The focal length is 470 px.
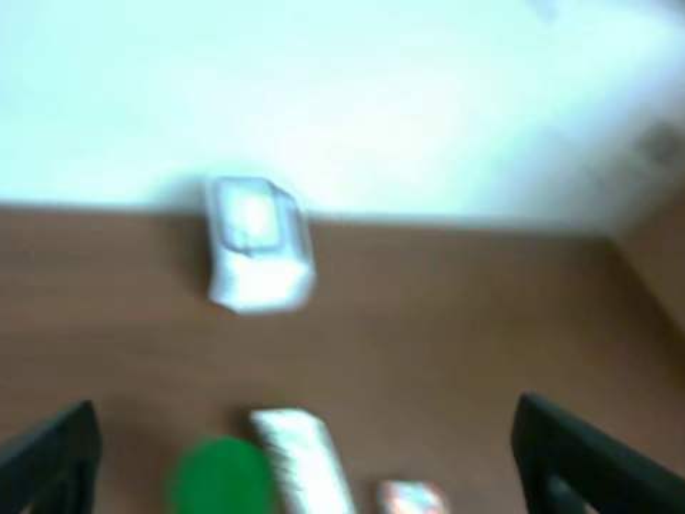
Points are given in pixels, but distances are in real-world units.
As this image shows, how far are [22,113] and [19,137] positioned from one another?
2.9cm

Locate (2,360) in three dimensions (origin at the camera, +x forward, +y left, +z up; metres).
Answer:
(0.366, 0.286, -0.087)

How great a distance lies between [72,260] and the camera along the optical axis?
445 millimetres

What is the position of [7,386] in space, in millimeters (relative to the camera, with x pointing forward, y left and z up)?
(358, 274, -106)

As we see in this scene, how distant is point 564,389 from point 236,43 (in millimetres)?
595

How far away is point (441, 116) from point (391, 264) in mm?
205

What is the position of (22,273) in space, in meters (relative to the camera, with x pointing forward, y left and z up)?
(0.416, 0.304, -0.016)

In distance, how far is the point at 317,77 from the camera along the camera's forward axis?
0.459m

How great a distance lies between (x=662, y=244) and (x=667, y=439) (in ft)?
1.281

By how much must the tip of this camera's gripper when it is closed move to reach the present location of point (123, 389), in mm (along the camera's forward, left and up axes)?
(303, 187, -84)

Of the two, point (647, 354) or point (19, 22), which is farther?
point (647, 354)

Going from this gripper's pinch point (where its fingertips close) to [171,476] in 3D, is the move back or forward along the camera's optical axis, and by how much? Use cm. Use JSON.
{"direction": "forward", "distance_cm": 27.9}

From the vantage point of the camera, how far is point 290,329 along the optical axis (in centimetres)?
51.4

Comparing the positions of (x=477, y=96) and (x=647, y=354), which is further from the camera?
(x=647, y=354)

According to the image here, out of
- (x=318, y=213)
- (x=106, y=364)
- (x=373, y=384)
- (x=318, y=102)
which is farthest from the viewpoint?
(x=318, y=213)

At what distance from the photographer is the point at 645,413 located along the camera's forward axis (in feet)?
2.279

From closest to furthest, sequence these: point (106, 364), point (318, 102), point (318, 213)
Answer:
point (106, 364)
point (318, 102)
point (318, 213)

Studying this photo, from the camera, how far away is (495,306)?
0.695m

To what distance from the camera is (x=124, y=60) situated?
14.84 inches

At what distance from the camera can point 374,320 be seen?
0.576 m

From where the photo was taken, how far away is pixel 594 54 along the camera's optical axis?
1.833 feet

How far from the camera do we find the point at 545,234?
2.914ft

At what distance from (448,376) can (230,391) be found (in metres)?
0.272

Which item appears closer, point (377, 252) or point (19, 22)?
point (19, 22)

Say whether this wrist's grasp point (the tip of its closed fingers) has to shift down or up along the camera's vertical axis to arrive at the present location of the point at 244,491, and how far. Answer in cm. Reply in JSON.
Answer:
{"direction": "down", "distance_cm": 12.8}

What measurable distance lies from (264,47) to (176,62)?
0.079 m

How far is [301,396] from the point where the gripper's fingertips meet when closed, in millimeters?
393
